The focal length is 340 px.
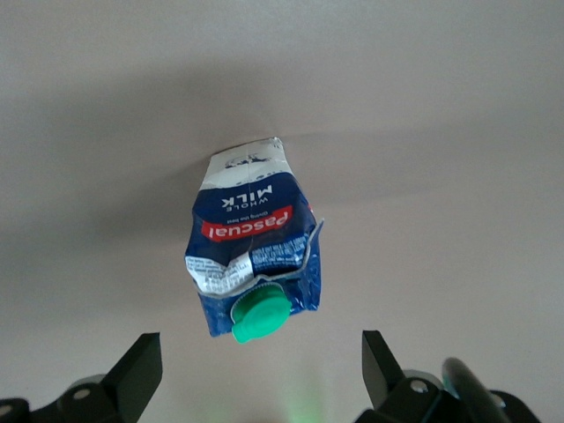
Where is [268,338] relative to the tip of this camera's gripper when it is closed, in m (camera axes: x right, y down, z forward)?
(-0.011, 0.115, 0.308)

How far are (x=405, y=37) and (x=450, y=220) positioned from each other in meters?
0.222

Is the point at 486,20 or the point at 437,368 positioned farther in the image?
the point at 437,368

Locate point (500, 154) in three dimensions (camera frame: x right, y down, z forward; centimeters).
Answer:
(24.7, -6.7, 38.7)

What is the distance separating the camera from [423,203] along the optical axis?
0.404 meters

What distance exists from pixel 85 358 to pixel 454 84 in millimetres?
554

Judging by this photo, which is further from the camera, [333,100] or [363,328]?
[363,328]

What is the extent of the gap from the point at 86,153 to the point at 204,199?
0.172 metres

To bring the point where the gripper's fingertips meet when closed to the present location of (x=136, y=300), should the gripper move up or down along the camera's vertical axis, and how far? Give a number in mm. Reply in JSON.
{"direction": "down", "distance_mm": 47}

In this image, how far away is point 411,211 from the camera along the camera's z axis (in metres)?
0.408

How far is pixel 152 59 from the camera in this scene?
0.303 m

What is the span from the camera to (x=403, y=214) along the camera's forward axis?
1.338 ft

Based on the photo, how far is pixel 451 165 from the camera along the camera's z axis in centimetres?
38.6

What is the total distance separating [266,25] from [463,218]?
318 mm

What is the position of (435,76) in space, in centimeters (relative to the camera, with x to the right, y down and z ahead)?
(15.2, -13.7, 33.9)

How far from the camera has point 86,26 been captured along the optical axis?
28.6cm

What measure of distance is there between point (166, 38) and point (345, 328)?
41.3 cm

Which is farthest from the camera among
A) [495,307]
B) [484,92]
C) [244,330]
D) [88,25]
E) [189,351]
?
[495,307]

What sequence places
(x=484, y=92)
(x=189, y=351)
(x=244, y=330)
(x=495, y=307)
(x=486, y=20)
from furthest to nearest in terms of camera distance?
(x=495, y=307), (x=189, y=351), (x=484, y=92), (x=486, y=20), (x=244, y=330)

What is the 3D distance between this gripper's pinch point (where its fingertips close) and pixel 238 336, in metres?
0.027

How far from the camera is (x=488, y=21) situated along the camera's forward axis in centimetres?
32.2

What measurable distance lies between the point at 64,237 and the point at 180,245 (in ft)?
0.403

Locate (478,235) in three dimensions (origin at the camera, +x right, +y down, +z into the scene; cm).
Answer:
(25.0, 2.9, 43.6)

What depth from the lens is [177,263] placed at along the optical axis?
40.1 cm

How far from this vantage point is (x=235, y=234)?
19.3 centimetres

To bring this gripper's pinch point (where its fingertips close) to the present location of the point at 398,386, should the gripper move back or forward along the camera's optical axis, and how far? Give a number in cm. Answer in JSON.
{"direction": "back", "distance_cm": 5.7}

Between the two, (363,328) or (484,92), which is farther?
(363,328)
